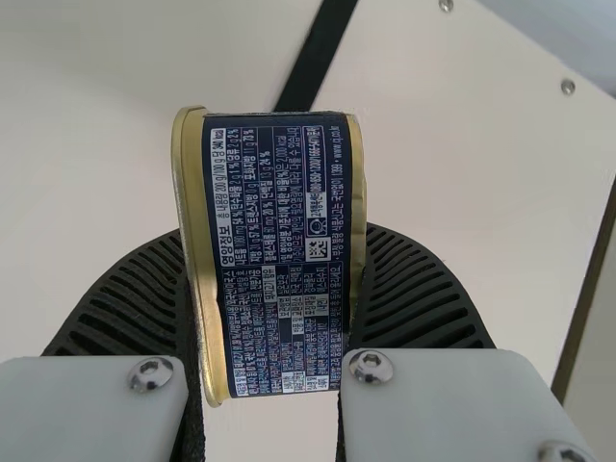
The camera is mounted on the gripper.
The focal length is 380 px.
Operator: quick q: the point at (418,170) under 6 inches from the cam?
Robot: No.
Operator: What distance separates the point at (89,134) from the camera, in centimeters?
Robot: Approximately 23.2 centimeters.
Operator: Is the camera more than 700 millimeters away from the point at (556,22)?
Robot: No.
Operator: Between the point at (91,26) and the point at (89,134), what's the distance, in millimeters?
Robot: Approximately 68 millimeters.
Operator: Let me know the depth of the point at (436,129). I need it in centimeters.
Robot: Approximately 29.8 centimeters.
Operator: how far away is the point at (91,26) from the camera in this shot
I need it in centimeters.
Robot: Approximately 23.4 centimeters.
